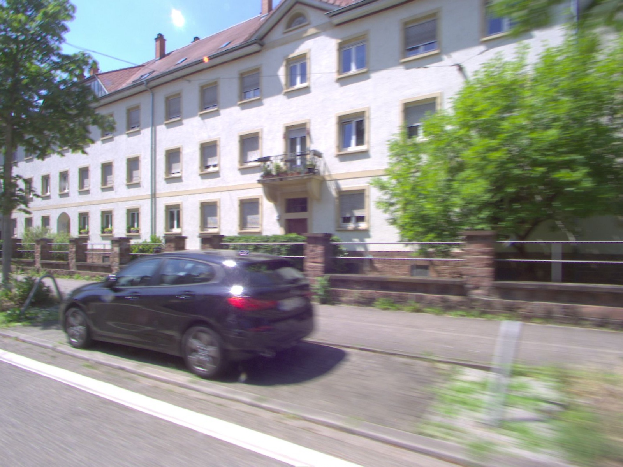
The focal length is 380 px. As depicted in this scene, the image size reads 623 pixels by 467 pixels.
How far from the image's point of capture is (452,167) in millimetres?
11572

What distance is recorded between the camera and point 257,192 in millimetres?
17888

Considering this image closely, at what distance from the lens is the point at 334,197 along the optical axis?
51.9 ft

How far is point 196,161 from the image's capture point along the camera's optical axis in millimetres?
20046

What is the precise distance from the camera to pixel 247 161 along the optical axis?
18.5m

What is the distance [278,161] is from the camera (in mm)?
17285

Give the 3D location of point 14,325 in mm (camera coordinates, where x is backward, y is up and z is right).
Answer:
(-7111, -1700, -5691)

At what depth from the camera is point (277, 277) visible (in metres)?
4.89

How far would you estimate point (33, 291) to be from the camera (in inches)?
341

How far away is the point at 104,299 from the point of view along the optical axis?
206 inches

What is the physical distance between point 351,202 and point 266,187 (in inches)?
149

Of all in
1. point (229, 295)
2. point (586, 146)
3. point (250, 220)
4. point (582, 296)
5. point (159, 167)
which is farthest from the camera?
point (159, 167)

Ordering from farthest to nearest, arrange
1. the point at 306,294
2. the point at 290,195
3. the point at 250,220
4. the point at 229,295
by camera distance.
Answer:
the point at 250,220, the point at 290,195, the point at 306,294, the point at 229,295

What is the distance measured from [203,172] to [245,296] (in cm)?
1652

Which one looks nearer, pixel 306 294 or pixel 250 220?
pixel 306 294

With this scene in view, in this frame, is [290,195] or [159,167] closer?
[290,195]

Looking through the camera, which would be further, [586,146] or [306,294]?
[586,146]

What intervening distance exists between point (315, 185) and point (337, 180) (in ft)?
2.93

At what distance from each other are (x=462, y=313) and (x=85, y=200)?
2592 centimetres

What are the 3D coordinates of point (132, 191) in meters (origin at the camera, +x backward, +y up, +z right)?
(-22.83, 2.45, -10.83)

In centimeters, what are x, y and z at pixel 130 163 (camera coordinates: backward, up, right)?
(-2322, 414, -1115)

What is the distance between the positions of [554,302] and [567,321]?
350 mm

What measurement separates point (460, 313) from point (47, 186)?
3190 centimetres
